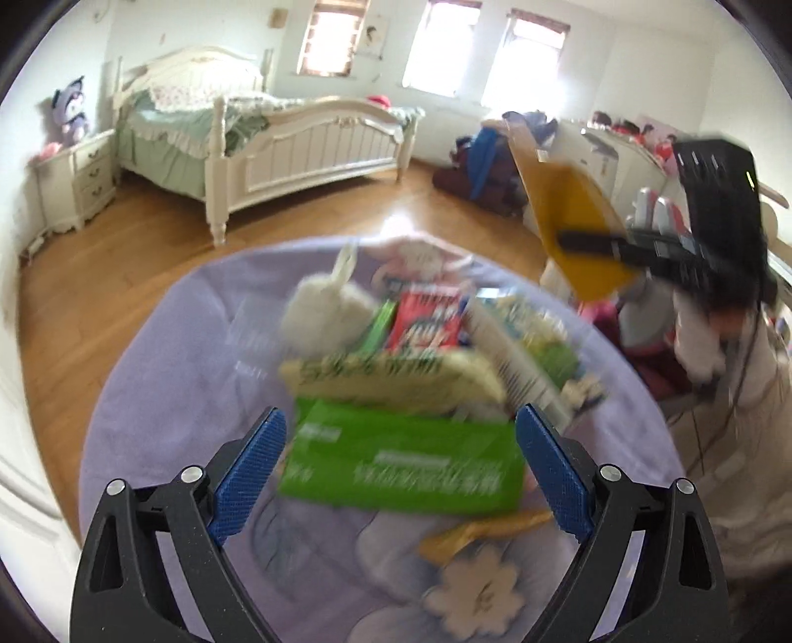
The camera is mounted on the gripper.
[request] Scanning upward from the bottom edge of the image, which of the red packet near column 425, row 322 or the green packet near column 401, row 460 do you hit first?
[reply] the green packet
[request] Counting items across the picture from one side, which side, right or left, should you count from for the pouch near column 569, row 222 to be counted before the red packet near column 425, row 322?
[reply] right
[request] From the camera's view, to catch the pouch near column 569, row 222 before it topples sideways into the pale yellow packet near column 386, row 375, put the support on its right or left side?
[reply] left
